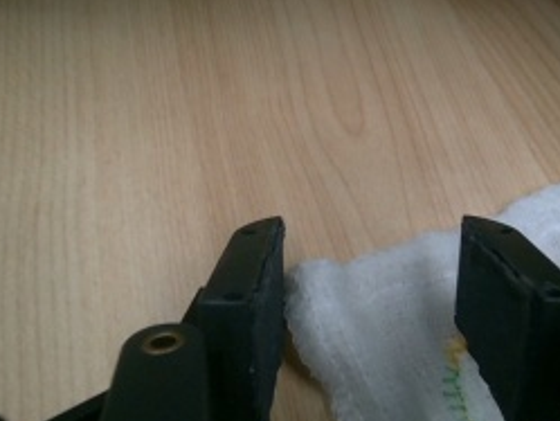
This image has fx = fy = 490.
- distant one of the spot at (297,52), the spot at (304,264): The spot at (297,52)
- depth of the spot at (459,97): 14 centimeters
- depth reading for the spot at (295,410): 10 centimeters
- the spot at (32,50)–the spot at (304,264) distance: 10 centimeters
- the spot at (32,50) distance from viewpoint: 15 centimeters
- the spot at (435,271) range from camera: 11 centimeters
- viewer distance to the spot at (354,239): 12 centimeters
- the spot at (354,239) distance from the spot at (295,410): 4 centimeters
